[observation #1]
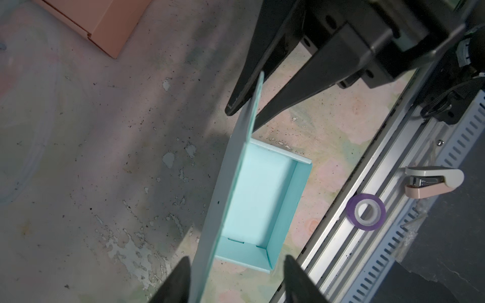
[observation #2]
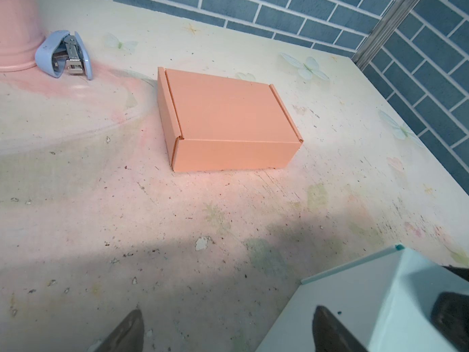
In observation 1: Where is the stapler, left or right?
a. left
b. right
b
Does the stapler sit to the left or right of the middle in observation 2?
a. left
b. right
a
